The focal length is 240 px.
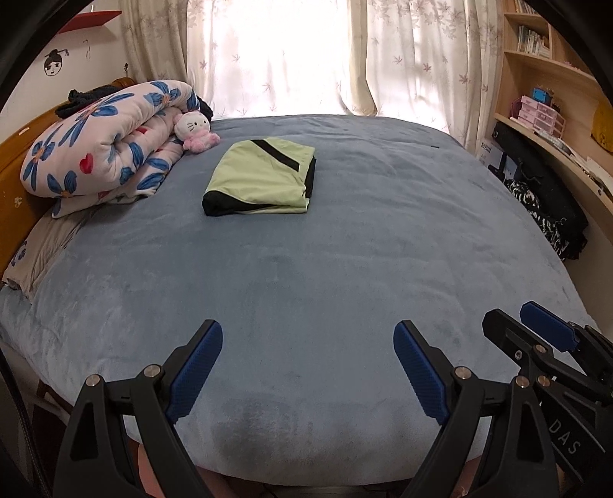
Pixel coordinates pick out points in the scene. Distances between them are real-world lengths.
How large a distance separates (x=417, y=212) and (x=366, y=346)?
39.8cm

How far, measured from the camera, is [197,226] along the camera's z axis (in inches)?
20.92

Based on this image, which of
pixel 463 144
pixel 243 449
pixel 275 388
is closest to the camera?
pixel 243 449

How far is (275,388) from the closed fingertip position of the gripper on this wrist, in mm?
206

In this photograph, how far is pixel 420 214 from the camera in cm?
54.9

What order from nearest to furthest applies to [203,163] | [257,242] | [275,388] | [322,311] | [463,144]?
1. [275,388]
2. [322,311]
3. [257,242]
4. [203,163]
5. [463,144]

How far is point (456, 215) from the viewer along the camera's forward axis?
0.551 m

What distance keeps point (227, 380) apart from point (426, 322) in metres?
0.321

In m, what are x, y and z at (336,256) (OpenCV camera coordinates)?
(0.060, -0.008, 0.454)

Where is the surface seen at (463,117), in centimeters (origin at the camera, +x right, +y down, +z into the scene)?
(97.2, -87.7, 100.7)

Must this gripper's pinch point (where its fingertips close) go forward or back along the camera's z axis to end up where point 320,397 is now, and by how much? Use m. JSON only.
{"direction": "forward", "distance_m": 0.141}

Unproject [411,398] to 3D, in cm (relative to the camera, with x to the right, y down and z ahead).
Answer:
(14.6, 19.0, 26.1)

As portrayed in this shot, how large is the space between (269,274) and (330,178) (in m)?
0.384

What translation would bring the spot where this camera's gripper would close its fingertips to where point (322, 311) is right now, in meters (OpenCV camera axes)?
(0.028, 0.046, 0.238)

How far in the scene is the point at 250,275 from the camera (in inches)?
16.58

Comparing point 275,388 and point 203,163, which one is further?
point 203,163

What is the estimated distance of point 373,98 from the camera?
42.73 inches

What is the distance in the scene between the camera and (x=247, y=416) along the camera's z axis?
24.9cm

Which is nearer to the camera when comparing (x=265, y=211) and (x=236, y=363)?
(x=236, y=363)

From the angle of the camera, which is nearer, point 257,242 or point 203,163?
point 257,242

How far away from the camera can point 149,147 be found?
0.614 metres

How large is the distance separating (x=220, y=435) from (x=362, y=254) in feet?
1.296

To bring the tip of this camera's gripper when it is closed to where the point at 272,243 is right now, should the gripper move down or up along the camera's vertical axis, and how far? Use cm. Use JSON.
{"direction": "up", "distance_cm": 6.9}

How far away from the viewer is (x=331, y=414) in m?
0.254

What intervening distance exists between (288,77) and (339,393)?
1446 mm

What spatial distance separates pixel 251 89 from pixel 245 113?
157mm

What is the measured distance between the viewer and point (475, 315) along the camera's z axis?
34.6cm
